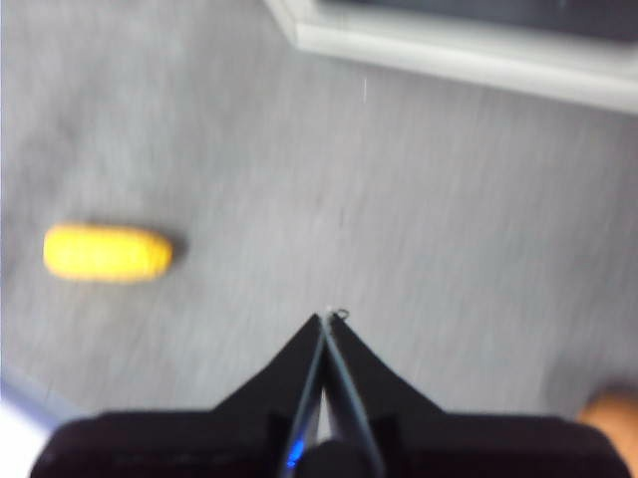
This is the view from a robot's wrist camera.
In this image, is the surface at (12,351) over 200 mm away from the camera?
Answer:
Yes.
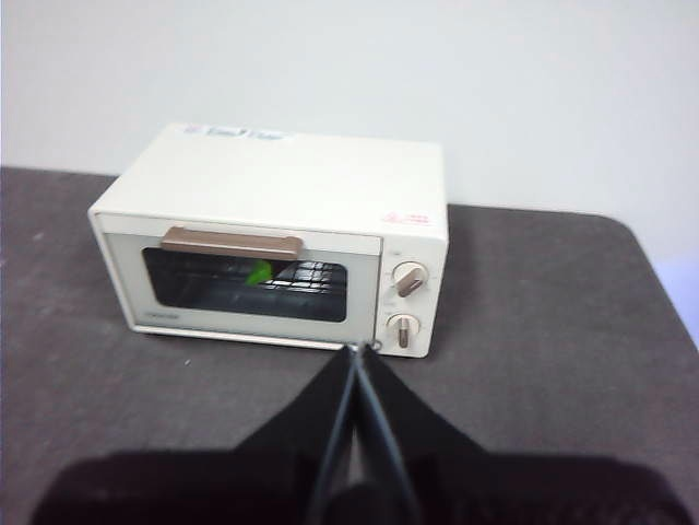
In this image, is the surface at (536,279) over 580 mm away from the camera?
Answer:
Yes.
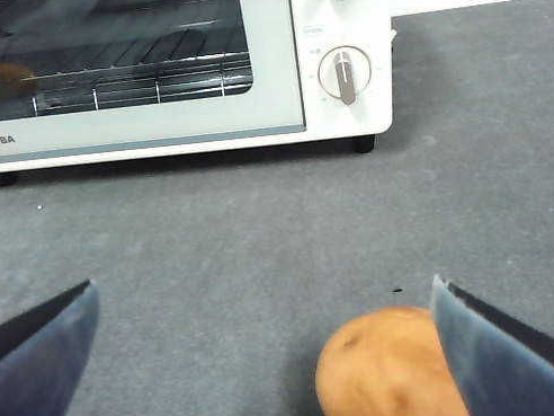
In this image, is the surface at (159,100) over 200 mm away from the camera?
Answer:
Yes.
